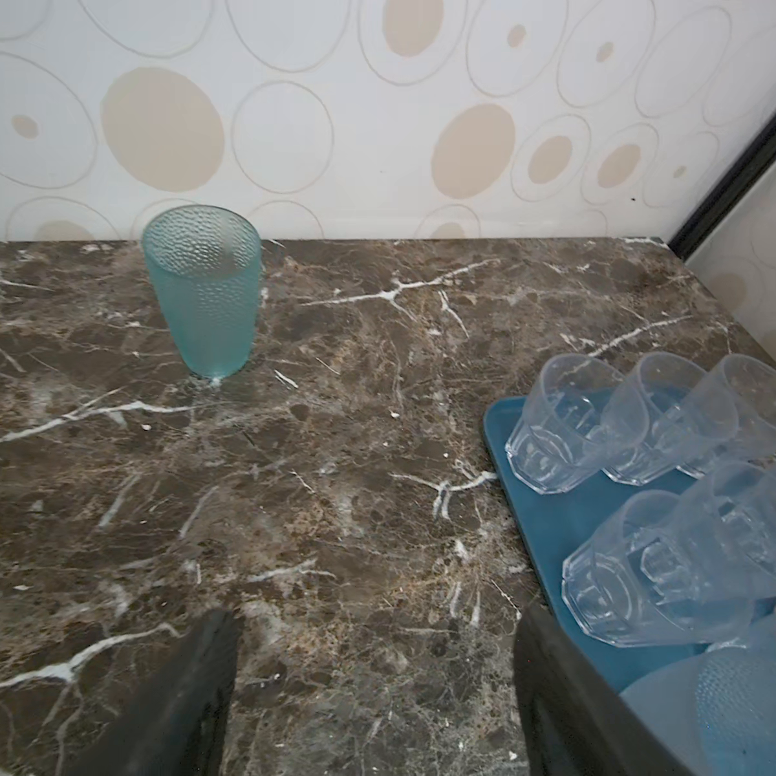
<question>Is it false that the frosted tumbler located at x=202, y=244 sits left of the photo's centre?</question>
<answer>no</answer>
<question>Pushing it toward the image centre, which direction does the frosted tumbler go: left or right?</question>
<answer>right</answer>
